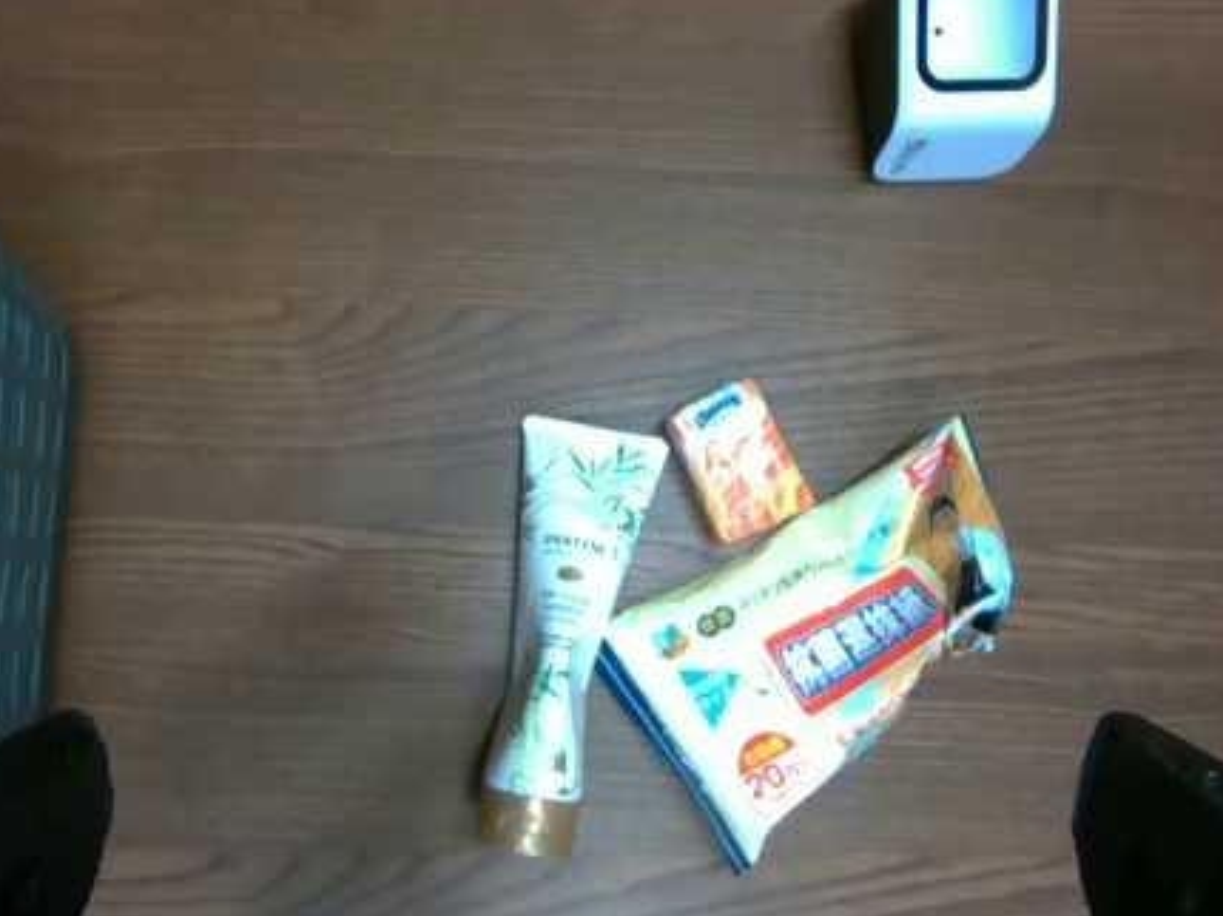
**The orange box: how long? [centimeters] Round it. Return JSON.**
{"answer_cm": 7}

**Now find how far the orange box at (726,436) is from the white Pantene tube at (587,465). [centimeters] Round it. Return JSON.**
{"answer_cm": 7}

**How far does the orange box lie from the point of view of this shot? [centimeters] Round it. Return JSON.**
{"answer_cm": 48}

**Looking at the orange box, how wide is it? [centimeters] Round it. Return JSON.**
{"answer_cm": 5}

